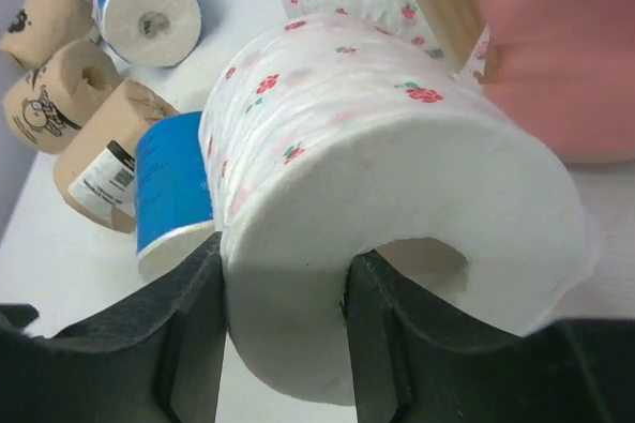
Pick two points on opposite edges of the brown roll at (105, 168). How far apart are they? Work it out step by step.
Real size ≈ 13.4 cm
Edges: (87, 216), (138, 82)
Size in pixels = √((138 - 87)² + (216 - 82)²) = 143 px
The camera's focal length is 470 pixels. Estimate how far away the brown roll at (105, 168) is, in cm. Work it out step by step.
Distance from the camera = focal length × real size / size in pixels = 470 × 13.4 / 143 = 44.0 cm
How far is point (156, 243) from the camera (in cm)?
30.8
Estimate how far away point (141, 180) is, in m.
0.34
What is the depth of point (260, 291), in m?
0.12
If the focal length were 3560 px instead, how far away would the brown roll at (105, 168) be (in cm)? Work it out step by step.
Distance from the camera = focal length × real size / size in pixels = 3560 × 13.4 / 143 = 333.6 cm
